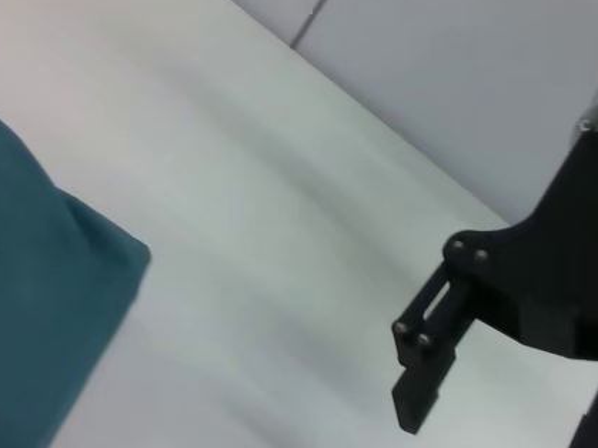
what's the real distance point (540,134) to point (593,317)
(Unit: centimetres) 49.3 centimetres.
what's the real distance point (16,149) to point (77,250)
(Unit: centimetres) 6.8 centimetres.
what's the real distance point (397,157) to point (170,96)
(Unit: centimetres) 24.0 centimetres.
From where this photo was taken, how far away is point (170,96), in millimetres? 577 millimetres.
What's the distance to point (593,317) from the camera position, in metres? 0.301 metres.
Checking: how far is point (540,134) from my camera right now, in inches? 30.3 inches.
